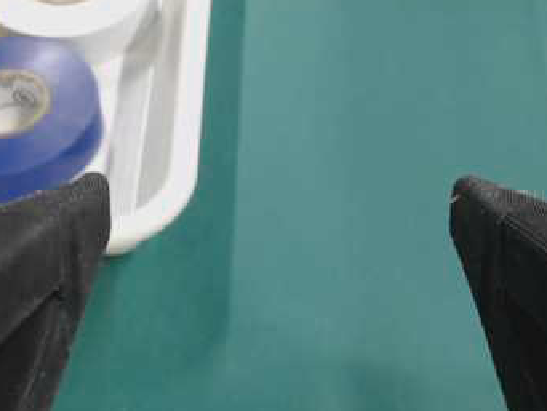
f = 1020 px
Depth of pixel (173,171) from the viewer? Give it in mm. 353 mm
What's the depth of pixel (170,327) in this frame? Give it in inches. 14.3 in
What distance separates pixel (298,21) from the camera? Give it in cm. 46.5 cm
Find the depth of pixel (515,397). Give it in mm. 143 mm
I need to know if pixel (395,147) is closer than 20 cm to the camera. No
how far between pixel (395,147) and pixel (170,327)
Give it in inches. 4.8 in
